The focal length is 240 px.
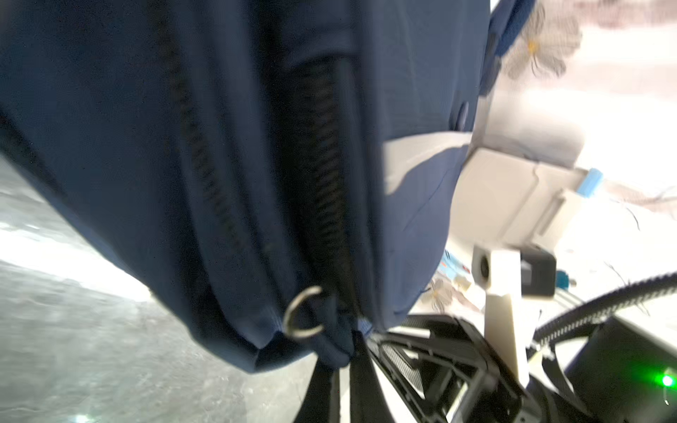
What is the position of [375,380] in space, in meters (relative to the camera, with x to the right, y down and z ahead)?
(0.010, 0.048, 0.070)

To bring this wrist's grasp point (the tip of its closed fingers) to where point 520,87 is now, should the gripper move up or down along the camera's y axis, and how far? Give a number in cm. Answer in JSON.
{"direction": "up", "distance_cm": 25.4}

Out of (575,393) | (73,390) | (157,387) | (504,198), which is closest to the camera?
(73,390)

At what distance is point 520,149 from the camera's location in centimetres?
50.1

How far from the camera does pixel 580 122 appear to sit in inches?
15.56

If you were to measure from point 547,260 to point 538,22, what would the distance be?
0.376 meters

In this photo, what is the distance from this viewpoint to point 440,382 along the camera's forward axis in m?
0.161

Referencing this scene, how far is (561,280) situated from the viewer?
165 mm

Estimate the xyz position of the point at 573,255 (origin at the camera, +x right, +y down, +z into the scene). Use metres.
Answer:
(0.588, 0.111, 0.598)

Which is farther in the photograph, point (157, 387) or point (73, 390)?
point (157, 387)

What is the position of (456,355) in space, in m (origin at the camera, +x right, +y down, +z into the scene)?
(0.075, 0.089, 0.154)

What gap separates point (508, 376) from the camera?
0.153 m

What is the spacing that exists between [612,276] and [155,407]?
880mm

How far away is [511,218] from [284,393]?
0.451 metres

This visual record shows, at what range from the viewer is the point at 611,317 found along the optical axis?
0.168 meters

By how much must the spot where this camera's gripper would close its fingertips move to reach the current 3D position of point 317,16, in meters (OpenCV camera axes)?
(-0.005, -0.086, -0.048)

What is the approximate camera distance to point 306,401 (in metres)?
0.063

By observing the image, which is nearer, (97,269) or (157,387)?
(97,269)

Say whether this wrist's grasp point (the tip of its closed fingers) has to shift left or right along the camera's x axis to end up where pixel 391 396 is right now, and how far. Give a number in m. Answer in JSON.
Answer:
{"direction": "right", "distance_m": 0.036}

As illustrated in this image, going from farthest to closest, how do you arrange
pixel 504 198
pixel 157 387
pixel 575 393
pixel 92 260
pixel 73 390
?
pixel 504 198
pixel 157 387
pixel 575 393
pixel 73 390
pixel 92 260

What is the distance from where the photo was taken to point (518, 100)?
0.440m

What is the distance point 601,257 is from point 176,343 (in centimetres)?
81.7

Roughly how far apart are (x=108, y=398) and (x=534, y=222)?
1.677 ft

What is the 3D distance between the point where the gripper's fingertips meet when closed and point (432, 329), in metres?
0.132

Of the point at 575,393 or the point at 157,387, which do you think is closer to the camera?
the point at 575,393

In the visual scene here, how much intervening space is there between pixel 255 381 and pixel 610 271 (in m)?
0.789

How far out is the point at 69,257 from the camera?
11.1 cm
